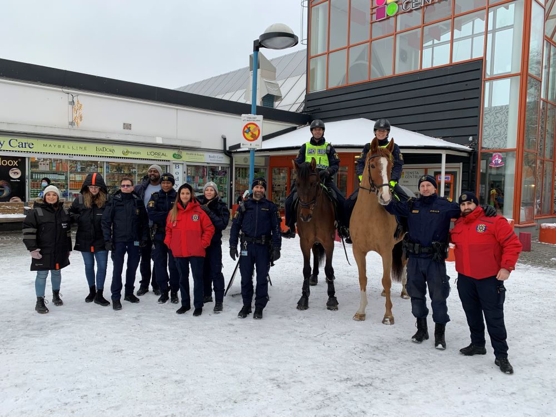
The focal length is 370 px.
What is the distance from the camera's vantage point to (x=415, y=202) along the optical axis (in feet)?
13.9

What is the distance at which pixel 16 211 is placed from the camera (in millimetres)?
11023

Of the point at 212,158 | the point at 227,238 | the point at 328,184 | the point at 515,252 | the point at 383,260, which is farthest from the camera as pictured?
the point at 212,158

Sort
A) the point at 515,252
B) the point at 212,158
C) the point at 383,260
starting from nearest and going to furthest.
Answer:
the point at 515,252 < the point at 383,260 < the point at 212,158

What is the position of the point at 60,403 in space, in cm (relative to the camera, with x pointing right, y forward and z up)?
(-172, 295, -154)

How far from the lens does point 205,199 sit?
5.49m

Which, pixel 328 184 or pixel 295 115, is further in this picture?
pixel 295 115

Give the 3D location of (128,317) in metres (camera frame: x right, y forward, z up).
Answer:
(-1.99, 4.96, -1.44)

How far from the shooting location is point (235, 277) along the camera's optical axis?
720 cm

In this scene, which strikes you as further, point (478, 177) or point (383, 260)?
point (478, 177)

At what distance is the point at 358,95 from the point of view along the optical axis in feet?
53.9

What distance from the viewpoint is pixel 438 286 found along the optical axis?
13.4 feet

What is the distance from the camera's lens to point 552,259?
933 cm

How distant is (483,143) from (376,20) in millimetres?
6953

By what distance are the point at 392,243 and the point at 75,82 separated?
37.4 ft

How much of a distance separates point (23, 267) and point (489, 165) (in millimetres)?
13886

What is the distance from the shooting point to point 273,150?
14.2 m

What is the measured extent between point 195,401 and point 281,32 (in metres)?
6.82

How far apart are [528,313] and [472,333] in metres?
2.04

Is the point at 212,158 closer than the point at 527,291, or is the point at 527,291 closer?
the point at 527,291

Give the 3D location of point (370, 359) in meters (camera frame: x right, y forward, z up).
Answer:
(0.96, 3.88, -1.57)

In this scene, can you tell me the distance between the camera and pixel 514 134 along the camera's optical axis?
12383 mm

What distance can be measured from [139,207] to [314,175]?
2595 millimetres
